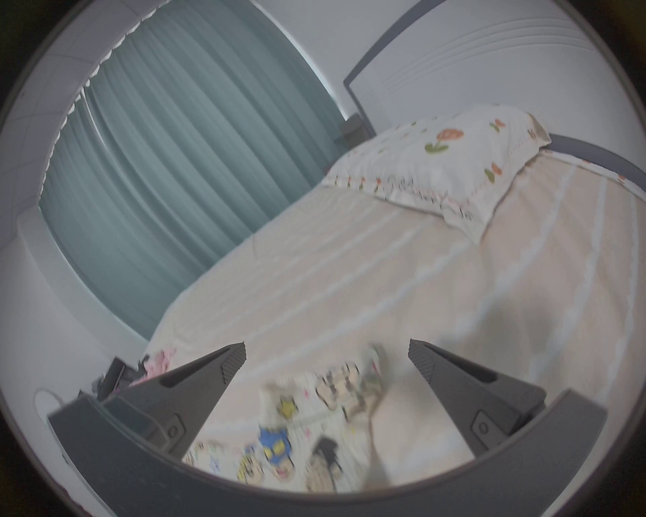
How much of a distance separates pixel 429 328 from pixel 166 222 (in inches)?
67.43

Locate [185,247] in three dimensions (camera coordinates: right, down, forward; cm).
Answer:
(-115.6, -10.0, 123.1)

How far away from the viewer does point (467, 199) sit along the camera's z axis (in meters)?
0.171

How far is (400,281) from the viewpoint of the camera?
8.03 inches

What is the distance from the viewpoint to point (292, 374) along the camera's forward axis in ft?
0.618

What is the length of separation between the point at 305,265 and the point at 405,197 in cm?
24.0

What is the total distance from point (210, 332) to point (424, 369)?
1.636 feet

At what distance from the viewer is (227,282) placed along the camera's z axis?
2.000 feet

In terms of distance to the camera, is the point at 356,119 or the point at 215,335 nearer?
the point at 215,335

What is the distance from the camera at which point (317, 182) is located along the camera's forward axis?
1.312 metres

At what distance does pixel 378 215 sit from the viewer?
13.67 inches

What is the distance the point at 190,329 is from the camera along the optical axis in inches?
19.69

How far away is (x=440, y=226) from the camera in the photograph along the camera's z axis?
22.8 cm

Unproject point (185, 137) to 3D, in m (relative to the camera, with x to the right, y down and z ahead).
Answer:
(-0.982, -0.864, 0.874)

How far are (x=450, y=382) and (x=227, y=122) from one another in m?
1.503

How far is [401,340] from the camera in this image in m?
0.152

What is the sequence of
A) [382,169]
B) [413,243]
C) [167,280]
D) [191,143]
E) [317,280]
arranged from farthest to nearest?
[167,280] > [191,143] > [382,169] > [317,280] > [413,243]

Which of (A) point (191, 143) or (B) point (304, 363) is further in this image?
(A) point (191, 143)

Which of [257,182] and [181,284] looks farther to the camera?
[181,284]

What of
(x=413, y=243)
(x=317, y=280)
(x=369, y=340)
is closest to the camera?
(x=369, y=340)

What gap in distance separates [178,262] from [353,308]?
1.681 m

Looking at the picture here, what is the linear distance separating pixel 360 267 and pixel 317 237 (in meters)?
0.196

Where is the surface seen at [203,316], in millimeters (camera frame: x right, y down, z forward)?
(-409, 197, 507)
